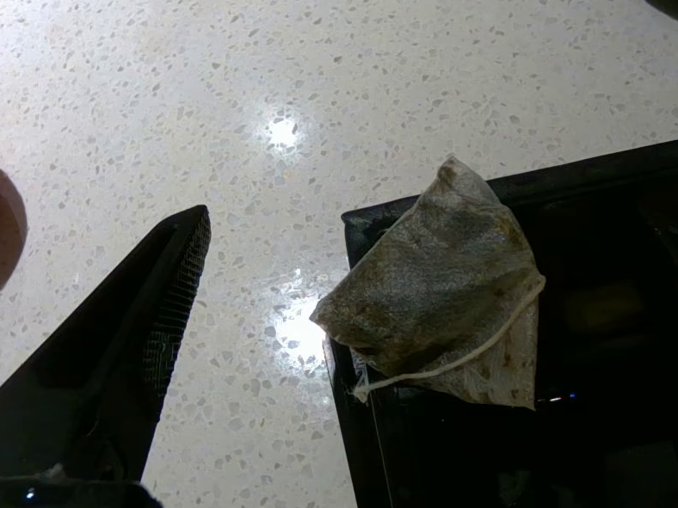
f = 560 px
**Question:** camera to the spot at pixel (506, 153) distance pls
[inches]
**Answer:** Roughly 8.7 inches.

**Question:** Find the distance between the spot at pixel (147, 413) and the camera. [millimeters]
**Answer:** Roughly 90 millimeters.

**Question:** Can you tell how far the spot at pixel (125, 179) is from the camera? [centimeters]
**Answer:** Roughly 25.3 centimeters.

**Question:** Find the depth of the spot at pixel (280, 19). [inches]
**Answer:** Roughly 10.5 inches.

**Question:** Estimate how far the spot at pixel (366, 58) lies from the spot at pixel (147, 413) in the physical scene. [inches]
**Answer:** Roughly 7.9 inches.

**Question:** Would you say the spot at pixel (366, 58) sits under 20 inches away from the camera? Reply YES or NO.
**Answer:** YES.

